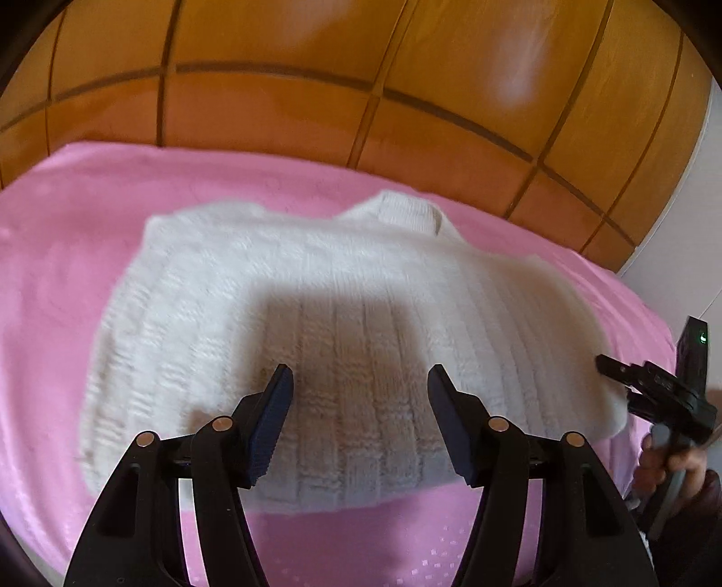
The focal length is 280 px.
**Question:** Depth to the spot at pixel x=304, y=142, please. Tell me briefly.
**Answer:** Looks like 41.7 centimeters.

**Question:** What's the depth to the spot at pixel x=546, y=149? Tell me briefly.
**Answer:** Approximately 42.8 centimeters.

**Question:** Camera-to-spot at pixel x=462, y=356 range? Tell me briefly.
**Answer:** 14.9 centimeters, roughly.

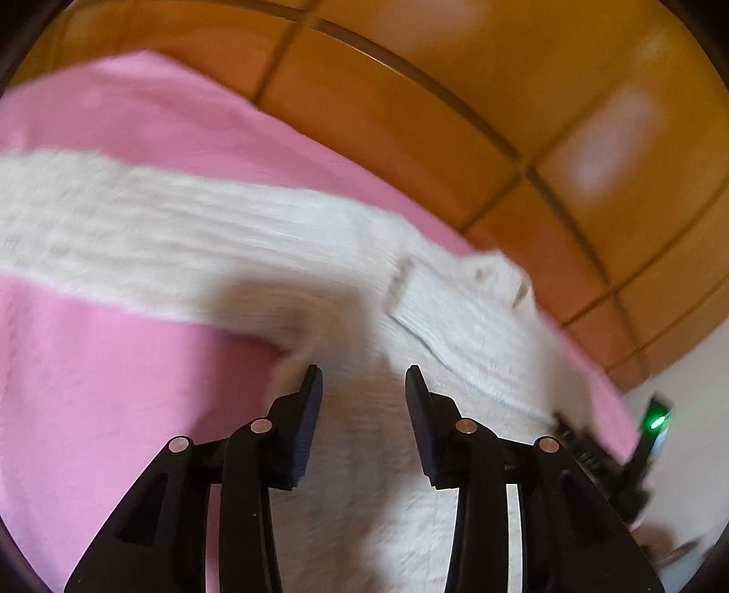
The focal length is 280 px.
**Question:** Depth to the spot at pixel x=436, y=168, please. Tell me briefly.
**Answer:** Looks like 35.5 centimeters.

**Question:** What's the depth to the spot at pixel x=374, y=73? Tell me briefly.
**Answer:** Approximately 26.9 centimeters.

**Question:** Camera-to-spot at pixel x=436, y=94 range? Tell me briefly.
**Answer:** 27.9 centimeters, roughly.

